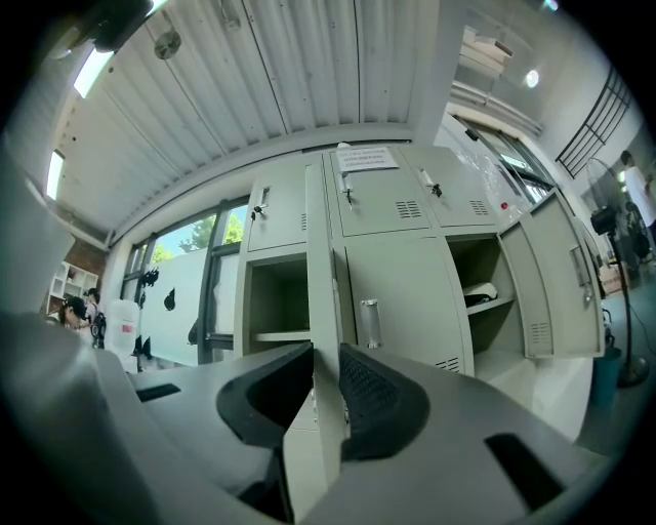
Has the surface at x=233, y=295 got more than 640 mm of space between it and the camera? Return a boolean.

True

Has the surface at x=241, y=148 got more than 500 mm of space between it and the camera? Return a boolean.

True

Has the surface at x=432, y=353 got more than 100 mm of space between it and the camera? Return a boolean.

True

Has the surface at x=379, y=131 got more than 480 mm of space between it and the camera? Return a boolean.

True

